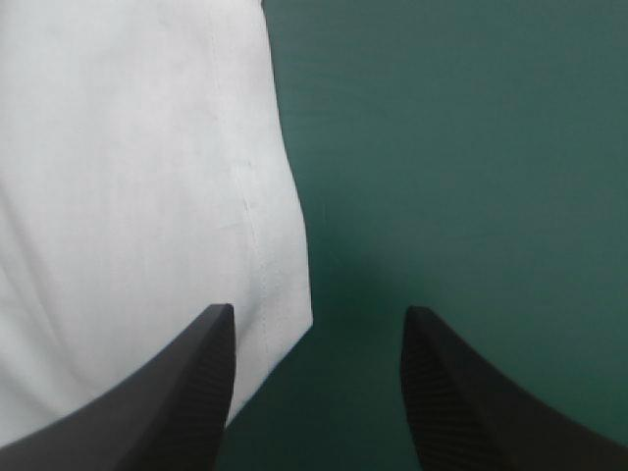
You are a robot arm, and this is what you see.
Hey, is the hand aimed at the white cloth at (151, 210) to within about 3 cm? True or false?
false
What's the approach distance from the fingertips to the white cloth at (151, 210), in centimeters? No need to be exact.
6 cm
